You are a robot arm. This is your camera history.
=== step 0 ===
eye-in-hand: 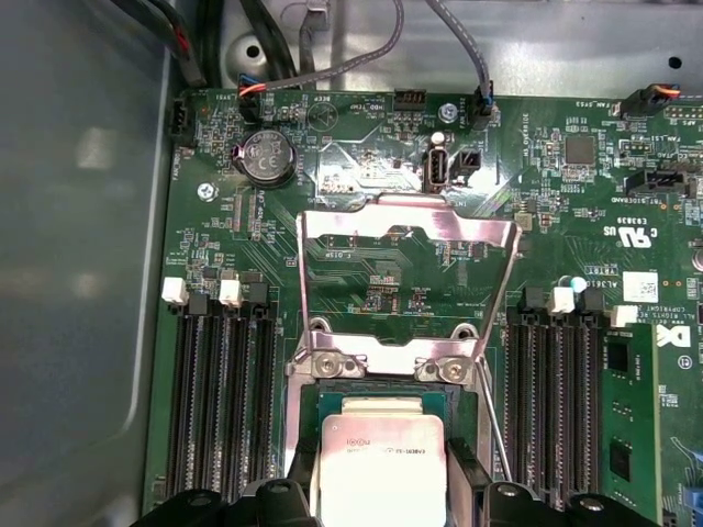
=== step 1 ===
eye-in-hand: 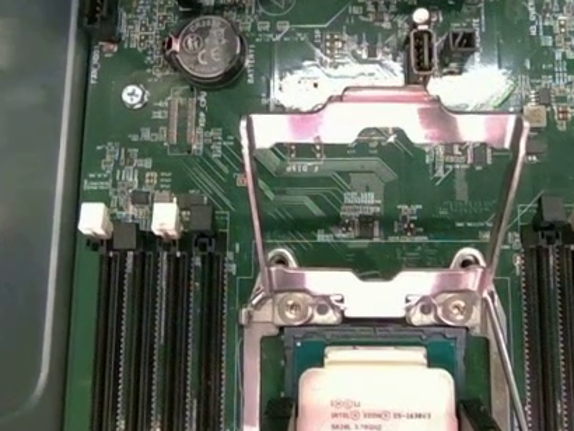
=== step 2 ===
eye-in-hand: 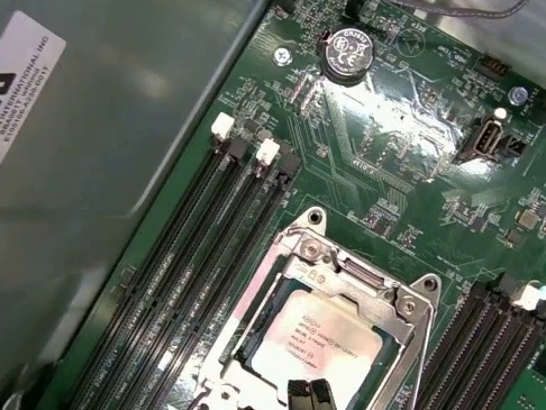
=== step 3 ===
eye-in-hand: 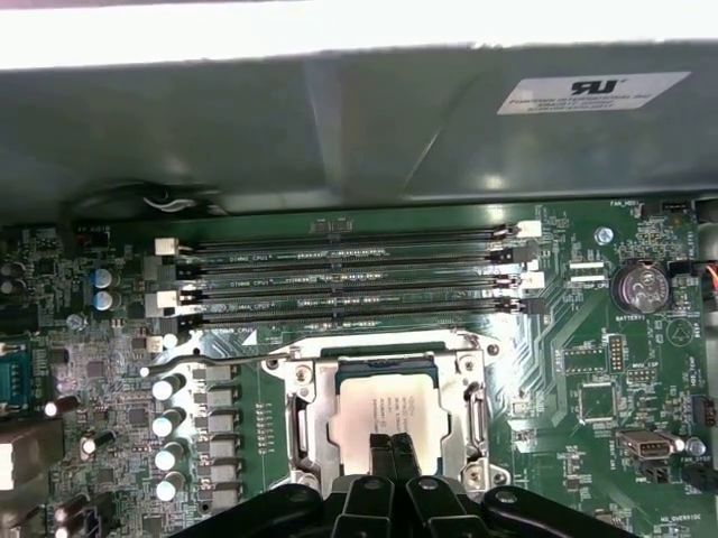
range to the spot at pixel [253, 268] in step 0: 6.7 in
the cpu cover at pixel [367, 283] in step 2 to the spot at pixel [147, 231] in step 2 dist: 3.8 in
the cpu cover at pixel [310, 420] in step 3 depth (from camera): 7.2 in
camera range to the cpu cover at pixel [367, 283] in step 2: 7.1 in
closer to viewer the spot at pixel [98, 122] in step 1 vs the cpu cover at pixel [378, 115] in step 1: The cpu cover at pixel [378, 115] in step 1
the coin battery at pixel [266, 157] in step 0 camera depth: 6.6 in
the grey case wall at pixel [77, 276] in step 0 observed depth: 5.0 in
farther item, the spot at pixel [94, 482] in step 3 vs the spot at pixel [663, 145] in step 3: The spot at pixel [94, 482] in step 3
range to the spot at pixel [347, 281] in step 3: 7.4 in
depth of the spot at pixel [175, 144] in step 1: 6.8 in
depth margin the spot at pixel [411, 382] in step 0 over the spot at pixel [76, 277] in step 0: 1.3 in
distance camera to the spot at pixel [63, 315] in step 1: 6.7 in
